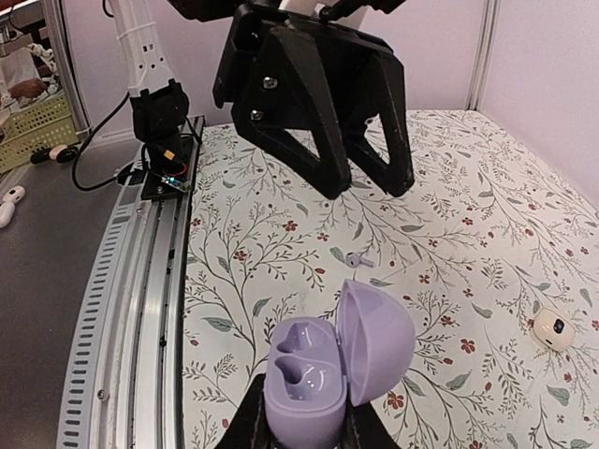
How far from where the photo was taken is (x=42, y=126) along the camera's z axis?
1.875 feet

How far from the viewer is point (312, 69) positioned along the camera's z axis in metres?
0.128

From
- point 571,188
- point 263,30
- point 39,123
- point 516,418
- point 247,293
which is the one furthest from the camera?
point 39,123

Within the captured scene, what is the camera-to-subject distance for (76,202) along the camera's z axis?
0.460 meters

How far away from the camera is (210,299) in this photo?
0.324 metres

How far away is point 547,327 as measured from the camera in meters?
0.253

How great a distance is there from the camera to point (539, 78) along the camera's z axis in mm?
527

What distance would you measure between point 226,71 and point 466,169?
48.8 centimetres

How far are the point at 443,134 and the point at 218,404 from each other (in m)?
0.634

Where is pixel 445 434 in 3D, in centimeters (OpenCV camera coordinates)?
(12.4, 18.0, 21.0)

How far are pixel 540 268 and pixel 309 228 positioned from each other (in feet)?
1.043

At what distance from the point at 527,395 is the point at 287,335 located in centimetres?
29.1

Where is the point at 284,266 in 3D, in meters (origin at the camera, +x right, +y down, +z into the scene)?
(-0.017, 0.050, 0.359)

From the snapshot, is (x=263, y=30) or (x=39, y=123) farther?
(x=39, y=123)

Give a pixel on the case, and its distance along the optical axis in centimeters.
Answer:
(322, 374), 7.4 centimeters

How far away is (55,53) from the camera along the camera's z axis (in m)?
0.477

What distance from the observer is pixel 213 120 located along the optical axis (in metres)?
0.715

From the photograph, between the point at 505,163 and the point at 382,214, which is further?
the point at 505,163
